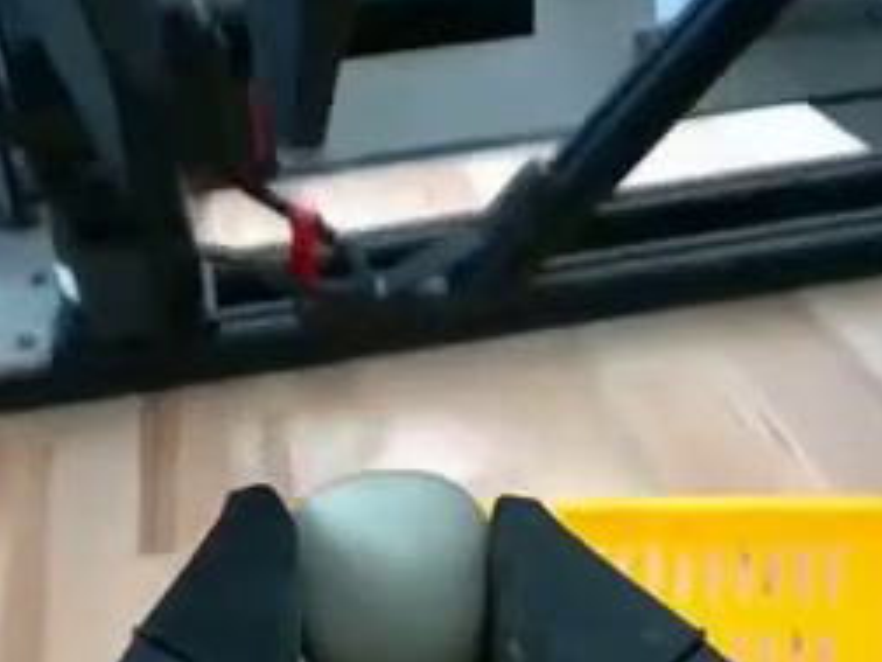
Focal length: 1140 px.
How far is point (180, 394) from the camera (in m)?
0.445
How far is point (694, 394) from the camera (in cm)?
40.3
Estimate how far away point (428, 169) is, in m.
0.597
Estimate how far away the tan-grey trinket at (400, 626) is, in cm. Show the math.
True size ≈ 1.3 cm
Endpoints: (302, 626), (484, 626)
Size in pixels = 484 - 302 = 182 px
Depth = focal length × true size / size in pixels = 1140 × 1.3 / 182 = 8.1 cm
